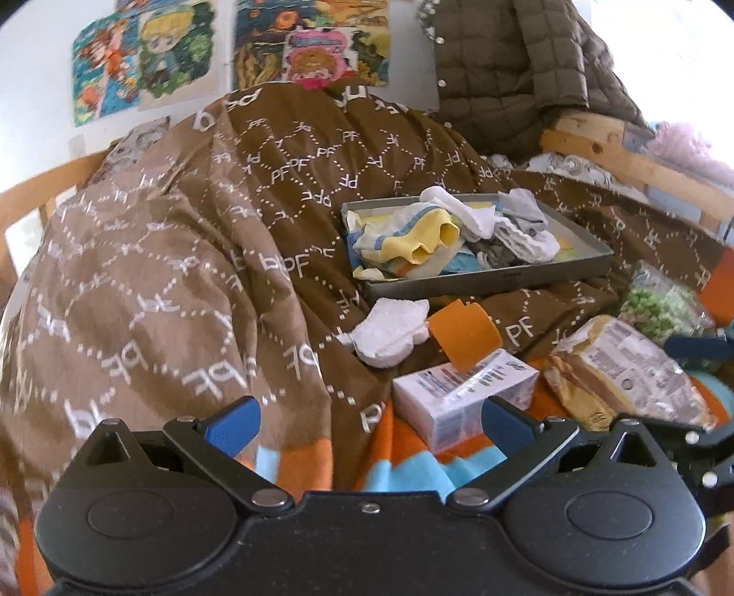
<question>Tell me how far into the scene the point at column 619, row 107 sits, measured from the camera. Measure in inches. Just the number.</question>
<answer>24.2</answer>
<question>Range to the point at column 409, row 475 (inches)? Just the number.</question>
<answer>7.2</answer>
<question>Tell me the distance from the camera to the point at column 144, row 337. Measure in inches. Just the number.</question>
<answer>7.9</answer>
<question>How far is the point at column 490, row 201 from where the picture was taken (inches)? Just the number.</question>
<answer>23.1</answer>
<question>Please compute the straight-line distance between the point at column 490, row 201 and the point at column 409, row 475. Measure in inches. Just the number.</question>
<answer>21.5</answer>
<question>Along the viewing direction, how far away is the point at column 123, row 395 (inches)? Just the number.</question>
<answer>6.7</answer>
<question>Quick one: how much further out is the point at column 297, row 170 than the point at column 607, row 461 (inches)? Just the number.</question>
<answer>17.9</answer>
